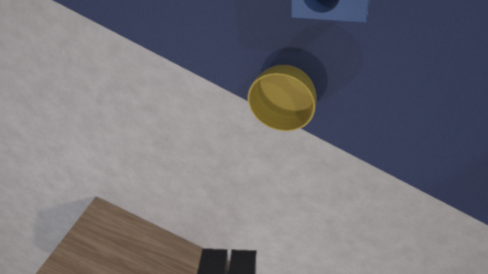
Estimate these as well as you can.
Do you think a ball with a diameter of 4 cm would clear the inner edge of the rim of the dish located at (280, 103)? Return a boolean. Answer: true
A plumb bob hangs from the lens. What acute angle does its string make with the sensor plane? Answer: 48 deg
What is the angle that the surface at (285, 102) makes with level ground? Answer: 0 deg
